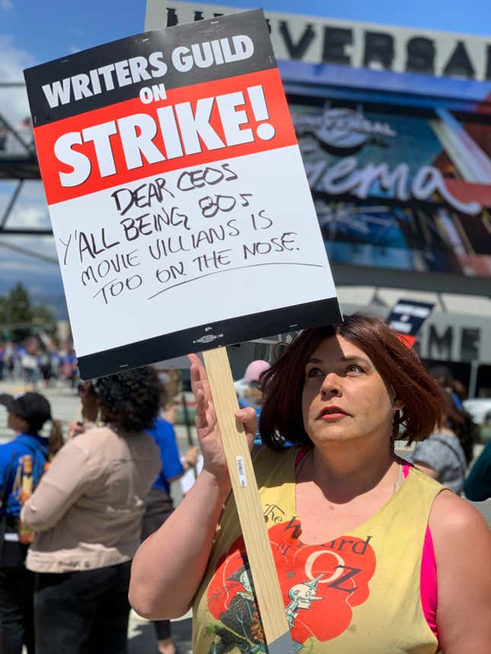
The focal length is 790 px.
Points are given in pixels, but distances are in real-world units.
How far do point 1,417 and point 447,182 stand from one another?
18.5 meters

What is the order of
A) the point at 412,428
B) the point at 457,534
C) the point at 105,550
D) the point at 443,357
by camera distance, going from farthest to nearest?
the point at 443,357, the point at 105,550, the point at 412,428, the point at 457,534

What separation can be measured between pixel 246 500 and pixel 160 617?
0.40m

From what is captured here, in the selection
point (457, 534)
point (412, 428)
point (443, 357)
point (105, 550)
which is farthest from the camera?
point (443, 357)

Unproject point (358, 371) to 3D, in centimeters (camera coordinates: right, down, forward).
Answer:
(27, 11, 187)

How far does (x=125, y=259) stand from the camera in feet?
6.04

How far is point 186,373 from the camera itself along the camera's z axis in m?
2.62

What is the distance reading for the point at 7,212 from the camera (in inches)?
704

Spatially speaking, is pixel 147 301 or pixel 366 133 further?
pixel 366 133

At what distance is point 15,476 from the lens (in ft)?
12.7

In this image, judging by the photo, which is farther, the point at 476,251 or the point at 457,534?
the point at 476,251

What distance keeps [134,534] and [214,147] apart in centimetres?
230

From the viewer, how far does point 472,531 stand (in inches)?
65.1

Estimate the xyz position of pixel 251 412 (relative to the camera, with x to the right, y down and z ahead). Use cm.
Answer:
(1, 19, 176)

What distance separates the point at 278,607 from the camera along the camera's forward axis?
5.40 ft

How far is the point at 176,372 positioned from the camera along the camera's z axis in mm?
5156

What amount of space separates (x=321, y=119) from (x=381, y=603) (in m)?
27.7

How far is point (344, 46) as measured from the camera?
28438 millimetres

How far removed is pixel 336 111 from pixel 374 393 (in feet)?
90.5

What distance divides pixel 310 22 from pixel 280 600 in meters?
29.0

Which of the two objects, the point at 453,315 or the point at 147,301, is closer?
the point at 147,301

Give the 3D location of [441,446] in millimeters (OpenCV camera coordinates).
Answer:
(1136, 693, 4559)

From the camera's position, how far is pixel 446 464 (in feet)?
14.8
